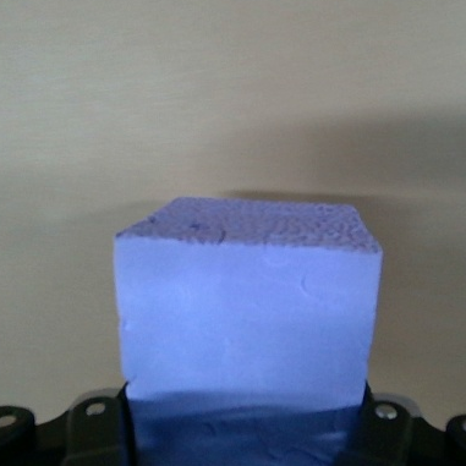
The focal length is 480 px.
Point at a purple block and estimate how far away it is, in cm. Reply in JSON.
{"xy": [248, 297], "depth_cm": 10.5}
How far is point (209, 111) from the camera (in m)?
0.191
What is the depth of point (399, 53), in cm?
18.7
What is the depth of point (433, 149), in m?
0.193
